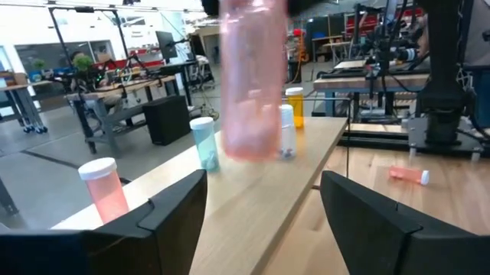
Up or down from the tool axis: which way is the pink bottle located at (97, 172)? It's down in the gripper's frame.
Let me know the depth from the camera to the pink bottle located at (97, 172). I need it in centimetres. Estimated at 19.2 centimetres.
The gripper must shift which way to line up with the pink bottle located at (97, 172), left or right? Left!
